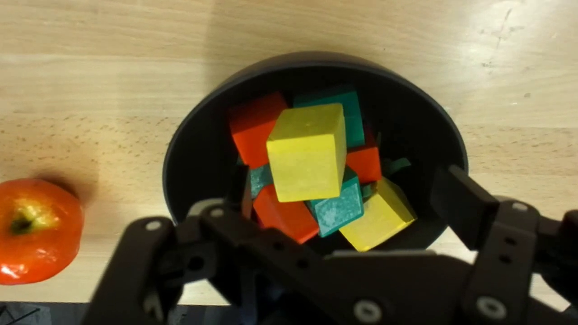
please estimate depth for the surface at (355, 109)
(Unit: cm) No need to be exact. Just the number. 18
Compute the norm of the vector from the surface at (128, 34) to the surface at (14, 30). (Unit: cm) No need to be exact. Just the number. 7
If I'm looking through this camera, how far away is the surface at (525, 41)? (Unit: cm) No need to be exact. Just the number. 20
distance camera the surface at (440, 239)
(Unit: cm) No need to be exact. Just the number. 31
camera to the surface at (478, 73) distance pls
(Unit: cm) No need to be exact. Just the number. 21
